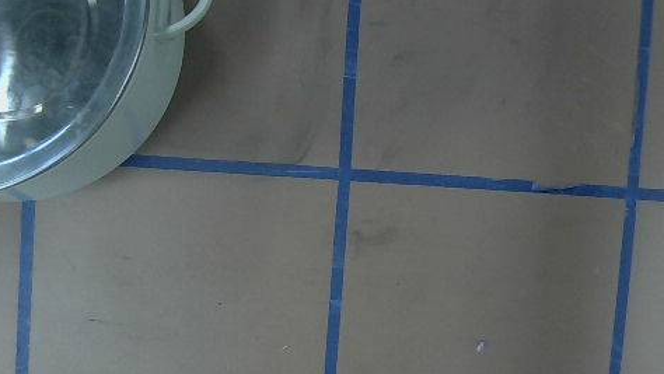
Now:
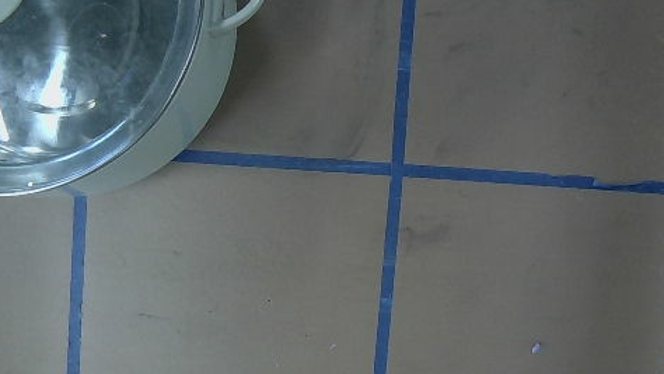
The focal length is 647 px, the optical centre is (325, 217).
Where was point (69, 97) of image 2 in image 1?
[16, 101]
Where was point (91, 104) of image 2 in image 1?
[38, 108]
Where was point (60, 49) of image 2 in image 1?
[7, 53]
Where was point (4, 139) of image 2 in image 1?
out of view
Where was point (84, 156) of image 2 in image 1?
[30, 158]
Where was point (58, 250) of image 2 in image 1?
[5, 256]
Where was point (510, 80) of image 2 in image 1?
[452, 87]
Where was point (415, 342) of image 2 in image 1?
[364, 342]
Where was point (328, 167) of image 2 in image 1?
[277, 172]
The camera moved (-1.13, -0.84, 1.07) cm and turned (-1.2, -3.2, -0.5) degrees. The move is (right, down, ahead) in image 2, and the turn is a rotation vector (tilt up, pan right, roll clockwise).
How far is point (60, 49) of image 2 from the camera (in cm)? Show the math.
Match in image 1: (7, 53)
Lens distortion: small
With the camera's turn undone = (7, 53) rotated by (1.2, 3.2, 0.5) degrees = (51, 40)
Disparity in x = 51 − 60 = -9 px, too small to triangulate
Depth ≈ 39.3 cm
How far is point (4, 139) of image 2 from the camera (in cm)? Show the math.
Match in image 1: out of view, so can't triangulate
Depth ≈ 39.4 cm
